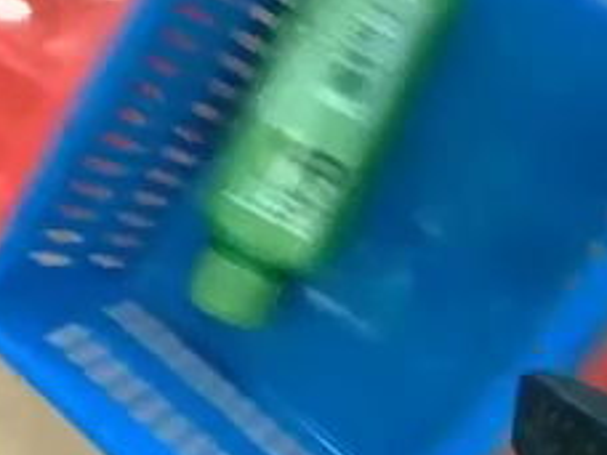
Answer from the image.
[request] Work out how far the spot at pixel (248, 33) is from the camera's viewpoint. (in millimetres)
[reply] Approximately 221 millimetres.
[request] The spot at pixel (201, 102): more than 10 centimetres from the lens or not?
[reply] yes
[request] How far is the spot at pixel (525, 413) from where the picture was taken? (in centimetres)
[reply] It's 10.9 centimetres away.
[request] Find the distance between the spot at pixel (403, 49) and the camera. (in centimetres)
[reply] About 19.9 centimetres from the camera.
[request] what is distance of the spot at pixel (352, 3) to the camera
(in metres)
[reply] The spot at pixel (352, 3) sits about 0.200 metres away.
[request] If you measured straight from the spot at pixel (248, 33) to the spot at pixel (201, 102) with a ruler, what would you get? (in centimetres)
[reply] ~2.1 centimetres
